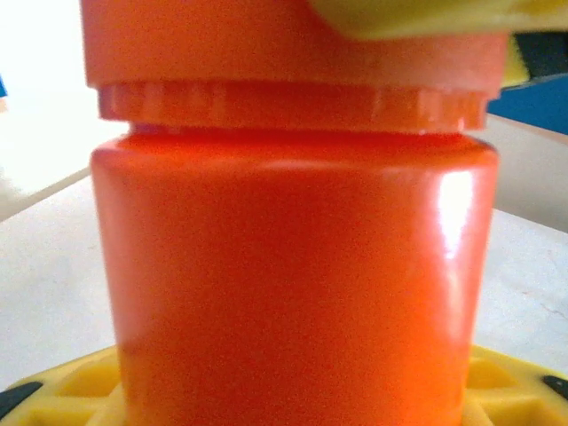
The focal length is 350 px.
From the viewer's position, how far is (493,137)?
0.567m

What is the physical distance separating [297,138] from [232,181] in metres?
0.010

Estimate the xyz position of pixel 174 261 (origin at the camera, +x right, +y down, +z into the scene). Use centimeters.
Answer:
(-1.5, 0.7, 4.8)

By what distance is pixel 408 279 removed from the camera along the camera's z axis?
0.048 metres

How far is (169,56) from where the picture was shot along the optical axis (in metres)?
0.044

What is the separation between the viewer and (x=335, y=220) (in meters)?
0.044

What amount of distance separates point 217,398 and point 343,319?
22mm

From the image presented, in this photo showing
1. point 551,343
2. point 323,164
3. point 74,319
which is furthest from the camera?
point 551,343

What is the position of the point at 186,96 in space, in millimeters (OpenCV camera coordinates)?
(-13, -16, 47)

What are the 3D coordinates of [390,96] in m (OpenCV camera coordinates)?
(0.014, -0.015, 0.045)

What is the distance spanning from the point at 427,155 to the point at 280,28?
24mm

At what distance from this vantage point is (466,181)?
47 mm

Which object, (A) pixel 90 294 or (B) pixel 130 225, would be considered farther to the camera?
(A) pixel 90 294

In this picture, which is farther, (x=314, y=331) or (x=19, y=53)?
(x=19, y=53)

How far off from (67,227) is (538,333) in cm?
55.1

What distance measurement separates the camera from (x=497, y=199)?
0.613 m

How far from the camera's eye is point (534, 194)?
0.585 metres

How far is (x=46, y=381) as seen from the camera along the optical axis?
0.063 meters

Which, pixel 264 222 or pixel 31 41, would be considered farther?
pixel 31 41

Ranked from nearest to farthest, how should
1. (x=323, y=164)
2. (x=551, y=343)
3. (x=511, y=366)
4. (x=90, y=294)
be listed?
(x=323, y=164) → (x=511, y=366) → (x=90, y=294) → (x=551, y=343)

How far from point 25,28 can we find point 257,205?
0.476 metres

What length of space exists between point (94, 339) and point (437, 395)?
335mm

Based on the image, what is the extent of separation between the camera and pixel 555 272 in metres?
0.463
